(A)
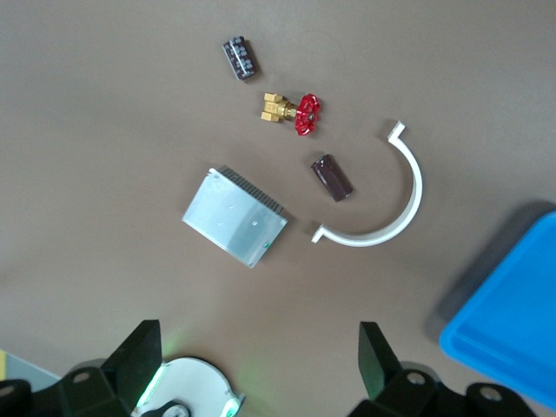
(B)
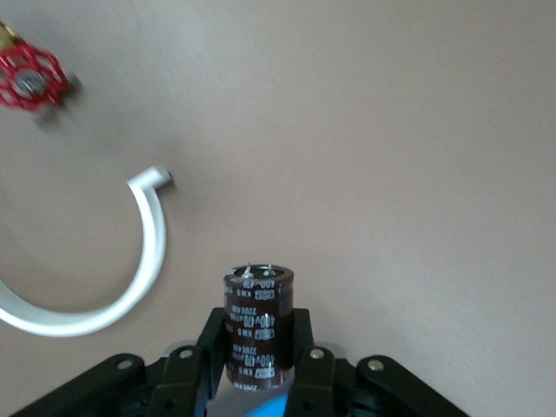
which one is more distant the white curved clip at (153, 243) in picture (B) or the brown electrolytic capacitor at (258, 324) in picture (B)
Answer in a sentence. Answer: The white curved clip is farther.
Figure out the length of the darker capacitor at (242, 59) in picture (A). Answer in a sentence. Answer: I make the darker capacitor at (242, 59) in picture (A) about 5.0 cm.
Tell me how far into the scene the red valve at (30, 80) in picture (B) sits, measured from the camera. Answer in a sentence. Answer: That's 24.2 cm.
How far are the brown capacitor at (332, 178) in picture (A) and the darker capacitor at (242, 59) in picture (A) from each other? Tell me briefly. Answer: Just about 19.0 cm.
